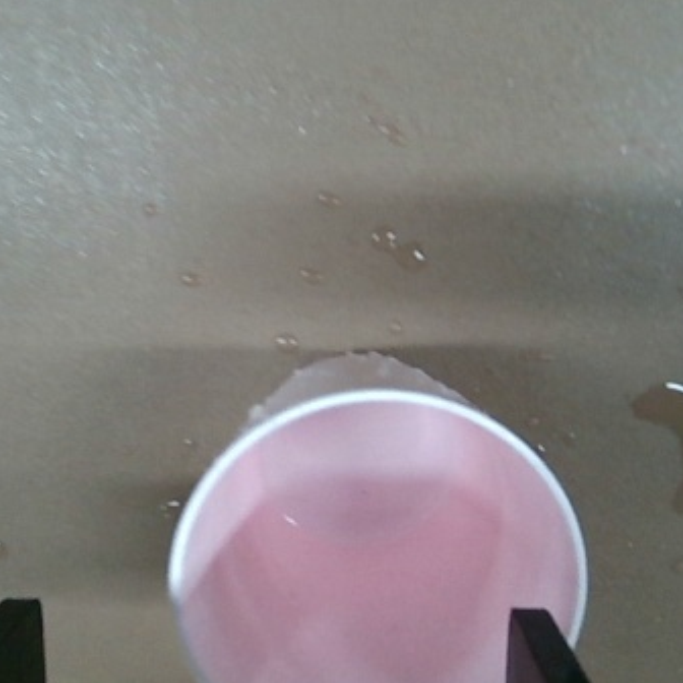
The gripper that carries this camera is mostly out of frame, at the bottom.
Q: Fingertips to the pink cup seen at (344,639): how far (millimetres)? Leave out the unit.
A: 36
